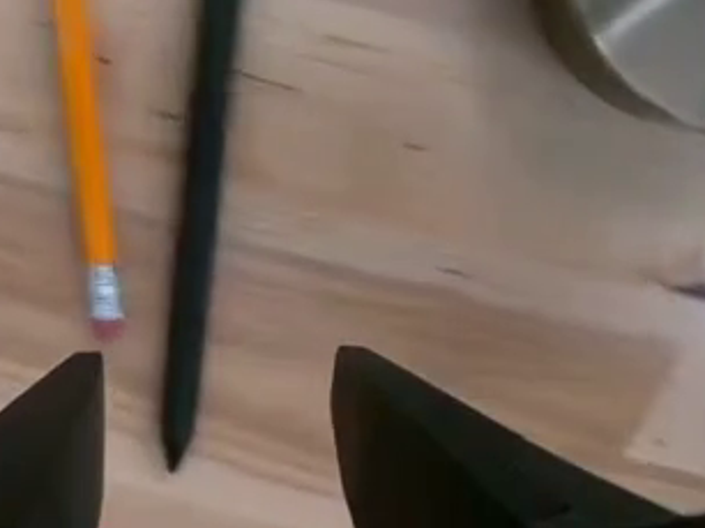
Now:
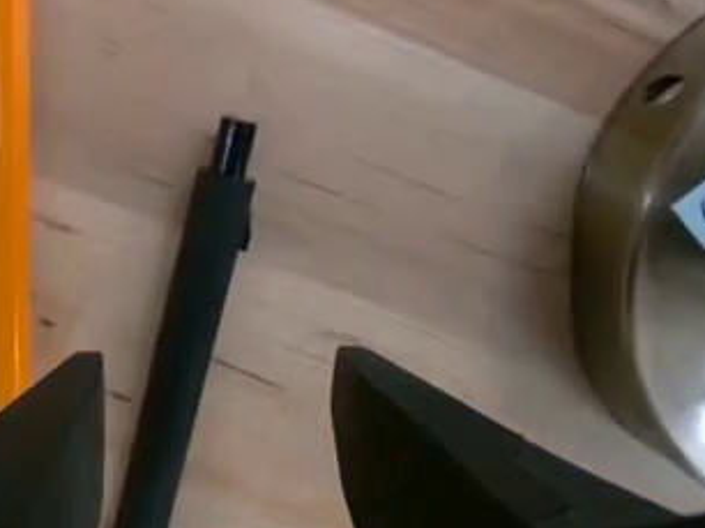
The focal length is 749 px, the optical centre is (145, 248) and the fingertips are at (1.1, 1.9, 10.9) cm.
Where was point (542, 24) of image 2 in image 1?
out of view
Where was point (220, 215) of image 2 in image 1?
out of view
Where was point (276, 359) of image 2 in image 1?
[292, 66]
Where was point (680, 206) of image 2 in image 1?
out of view
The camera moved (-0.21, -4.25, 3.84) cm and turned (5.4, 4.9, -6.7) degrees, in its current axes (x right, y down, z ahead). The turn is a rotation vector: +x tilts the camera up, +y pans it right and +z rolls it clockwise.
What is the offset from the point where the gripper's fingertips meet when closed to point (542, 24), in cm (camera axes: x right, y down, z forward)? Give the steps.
Match in image 1: out of view, so can't triangulate
Estimated depth ≈ 12.6 cm
Right of the camera = (x − centre x) × depth ÷ focal length = (542 − 145) × 12.6 ÷ 749 = 6.7 cm
Down from the camera = (y − centre y) × depth ÷ focal length = (24 − 248) × 12.6 ÷ 749 = -3.8 cm
Offset = (right, down, depth) − fingertips = (6.7, -3.8, 12.6) − (1.1, 1.9, 10.9) = (5.6, -5.7, 1.7) cm
Would closing now pinch that exact spot? no
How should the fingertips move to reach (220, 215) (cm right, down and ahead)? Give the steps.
Match in image 1: out of view, so can't triangulate
Estimated depth ≈ 12.6 cm
Right of the camera = (x − centre x) × depth ÷ focal length = (220 − 145) × 12.6 ÷ 749 = 1.3 cm
Down from the camera = (y − centre y) × depth ÷ focal length = (215 − 248) × 12.6 ÷ 749 = -0.6 cm
Offset = (right, down, depth) − fingertips = (1.3, -0.6, 12.6) − (1.1, 1.9, 10.9) = (0.2, -2.5, 1.7) cm
Would closing now pinch that exact spot? no
